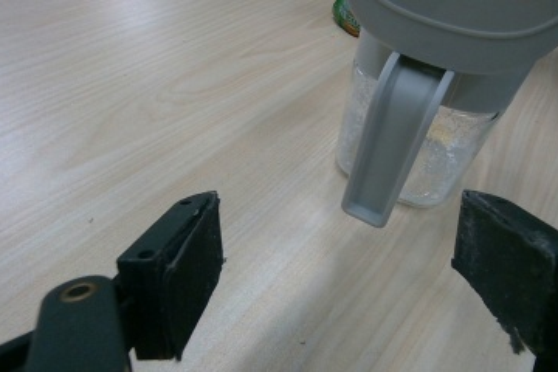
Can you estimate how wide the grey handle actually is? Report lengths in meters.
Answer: 0.02 m
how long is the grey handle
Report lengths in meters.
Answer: 0.07 m
